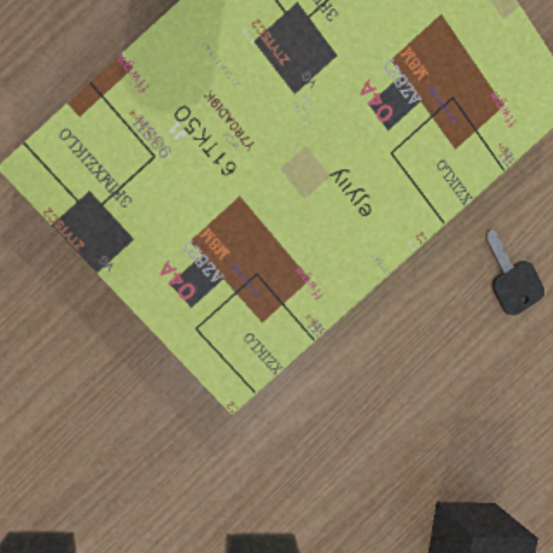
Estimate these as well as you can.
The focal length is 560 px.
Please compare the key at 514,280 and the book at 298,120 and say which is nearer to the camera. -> The book is closer to the camera.
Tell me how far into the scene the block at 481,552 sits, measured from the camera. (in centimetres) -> 25.5 centimeters.
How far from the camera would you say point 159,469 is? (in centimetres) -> 25.1 centimeters, roughly.
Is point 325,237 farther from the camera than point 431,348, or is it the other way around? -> That would be point 431,348.
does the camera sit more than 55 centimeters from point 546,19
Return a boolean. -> false
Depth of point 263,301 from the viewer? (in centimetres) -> Roughly 23.1 centimeters from the viewpoint.
